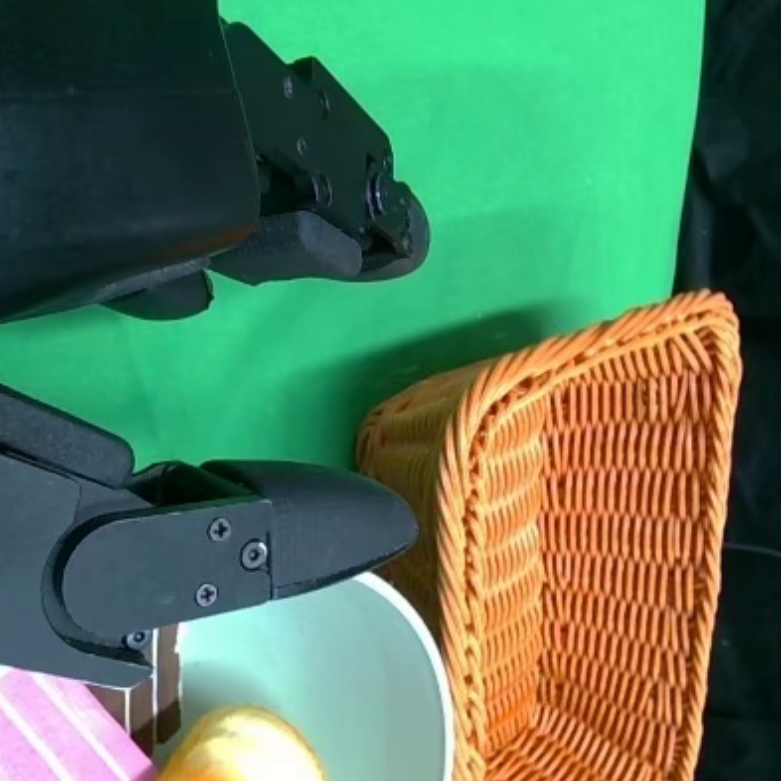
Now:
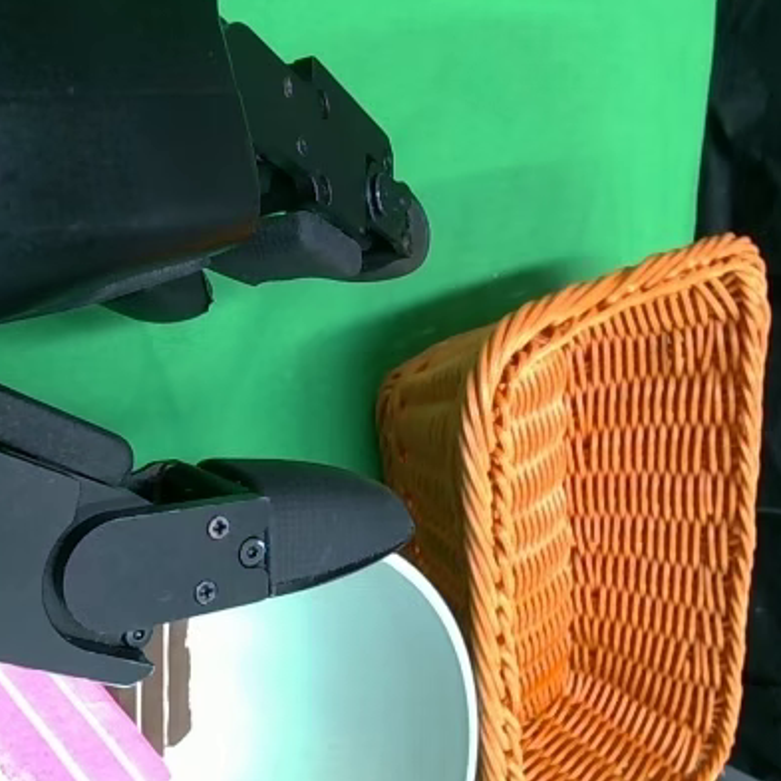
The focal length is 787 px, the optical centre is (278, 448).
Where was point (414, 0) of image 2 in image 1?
[410, 50]
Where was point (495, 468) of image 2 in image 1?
[470, 513]
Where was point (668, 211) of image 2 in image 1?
[649, 260]
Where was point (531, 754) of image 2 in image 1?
out of view
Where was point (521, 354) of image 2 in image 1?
[500, 404]
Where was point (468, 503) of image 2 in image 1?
[441, 547]
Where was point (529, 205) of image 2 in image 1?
[514, 250]
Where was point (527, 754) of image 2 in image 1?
out of view
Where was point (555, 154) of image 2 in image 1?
[541, 200]
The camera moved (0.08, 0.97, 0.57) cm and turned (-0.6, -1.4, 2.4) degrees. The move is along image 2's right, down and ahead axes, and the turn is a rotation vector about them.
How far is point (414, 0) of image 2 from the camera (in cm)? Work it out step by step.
Match in image 1: (410, 50)
Lens distortion: small
Without the rotation = (410, 50) rotated by (0.6, 1.4, -2.4) degrees = (413, 32)
Shift in y = 32 - 0 = 32 px
Pixels from centre = 32 - 448 = -416 px
Depth = (focal length * move down - pixels from centre * move ahead) / shift = (787 * 0.97 - (-416) * 0.57) / 32 = (763.39 - (-237.12)) / 32 = 1000.51 / 32 = 31.3 cm
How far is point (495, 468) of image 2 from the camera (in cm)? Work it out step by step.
Match in image 1: (470, 513)
Lens distortion: small
Without the rotation = (470, 513) rotated by (0.6, 1.4, -2.4) degrees = (493, 497)
Shift in y = 497 - 468 = 29 px
Pixels from centre = 497 - 448 = 49 px
Depth = (focal length * move down - pixels from centre * move ahead) / shift = (787 * 0.97 - 49 * 0.57) / 29 = (763.39 - 27.93) / 29 = 735.46 / 29 = 25.4 cm
